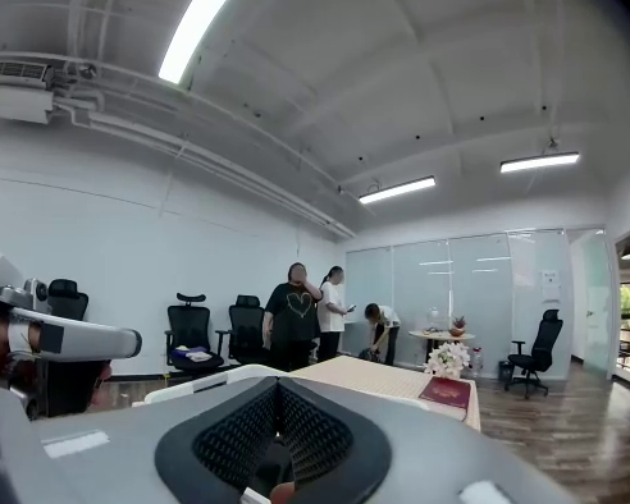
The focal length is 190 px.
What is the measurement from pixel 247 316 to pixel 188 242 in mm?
1219

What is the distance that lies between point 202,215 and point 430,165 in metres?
3.751

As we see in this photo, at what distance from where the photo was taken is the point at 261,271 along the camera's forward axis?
9.529 ft

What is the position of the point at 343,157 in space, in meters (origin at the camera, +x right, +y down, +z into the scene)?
(0.544, -1.684, 3.401)

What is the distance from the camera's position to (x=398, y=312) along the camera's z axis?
11.175 ft

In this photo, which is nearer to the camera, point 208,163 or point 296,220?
point 208,163

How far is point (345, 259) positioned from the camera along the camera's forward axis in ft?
14.507

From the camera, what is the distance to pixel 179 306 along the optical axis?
1794mm

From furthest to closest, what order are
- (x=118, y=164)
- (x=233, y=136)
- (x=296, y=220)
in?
(x=296, y=220), (x=233, y=136), (x=118, y=164)

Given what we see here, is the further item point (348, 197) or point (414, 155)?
point (348, 197)

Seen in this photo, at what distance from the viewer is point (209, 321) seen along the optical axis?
2123 millimetres

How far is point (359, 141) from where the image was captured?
9.870 ft

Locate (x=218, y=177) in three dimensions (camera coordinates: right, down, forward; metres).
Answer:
(-1.375, -1.144, 2.566)

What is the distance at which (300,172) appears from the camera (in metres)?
3.117

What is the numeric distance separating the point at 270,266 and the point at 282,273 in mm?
264

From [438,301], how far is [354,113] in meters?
3.161

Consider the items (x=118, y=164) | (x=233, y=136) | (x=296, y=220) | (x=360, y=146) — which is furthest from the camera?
(x=296, y=220)

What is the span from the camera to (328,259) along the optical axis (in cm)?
434.0

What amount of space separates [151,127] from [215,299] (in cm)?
242.3

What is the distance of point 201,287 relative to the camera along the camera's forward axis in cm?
213.1

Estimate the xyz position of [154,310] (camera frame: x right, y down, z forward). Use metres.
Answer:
(-1.781, 0.618, 1.637)

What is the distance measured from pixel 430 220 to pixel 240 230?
10.894ft

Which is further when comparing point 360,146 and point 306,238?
point 306,238
